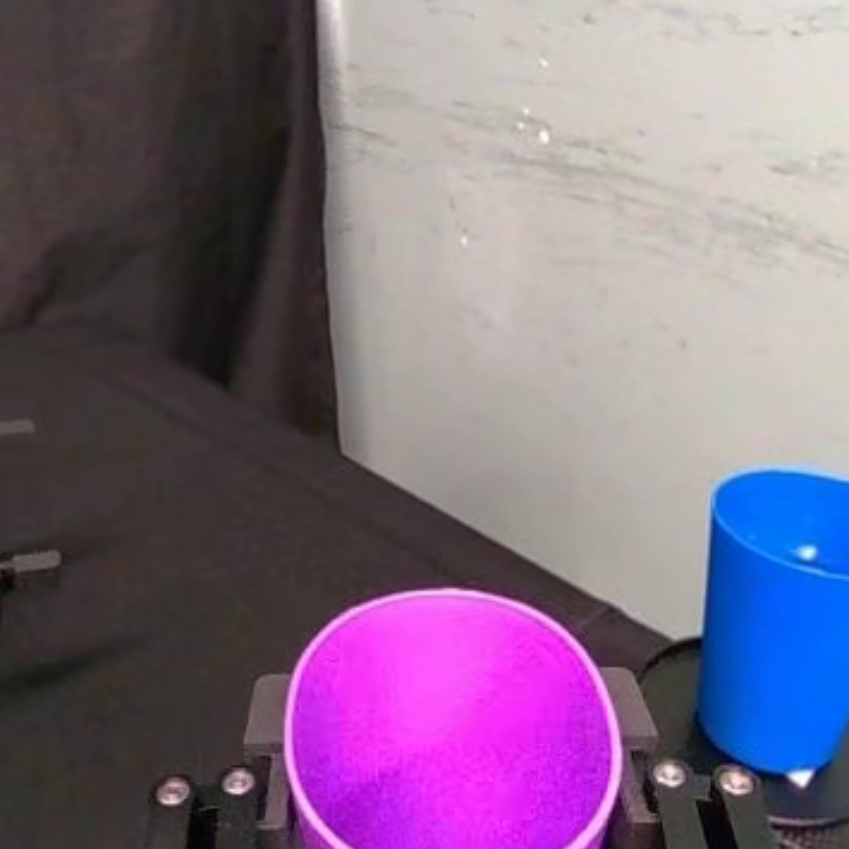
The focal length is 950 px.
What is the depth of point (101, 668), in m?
0.469
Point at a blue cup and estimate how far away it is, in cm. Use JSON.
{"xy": [826, 603], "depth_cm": 26.0}
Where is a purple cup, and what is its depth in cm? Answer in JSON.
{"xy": [450, 735], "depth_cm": 16.9}
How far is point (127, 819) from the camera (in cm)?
38.9
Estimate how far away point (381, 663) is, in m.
0.164
